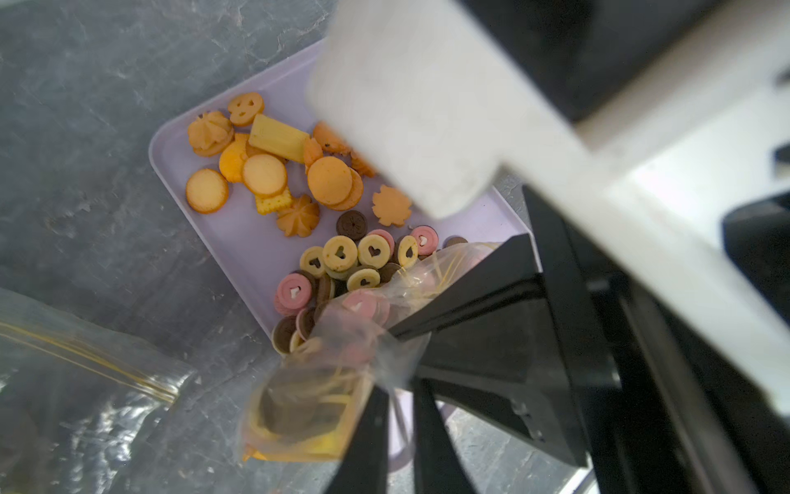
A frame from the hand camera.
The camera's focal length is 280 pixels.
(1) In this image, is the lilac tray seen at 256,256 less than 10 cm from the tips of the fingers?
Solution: no
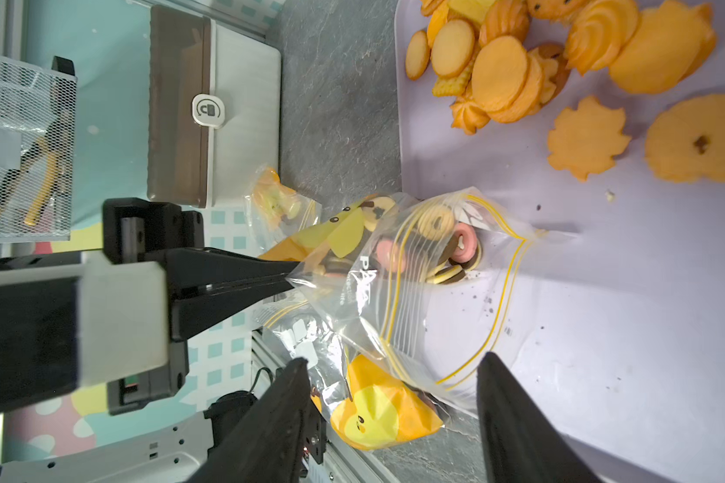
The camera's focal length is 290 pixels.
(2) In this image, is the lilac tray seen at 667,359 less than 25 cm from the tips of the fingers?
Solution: yes
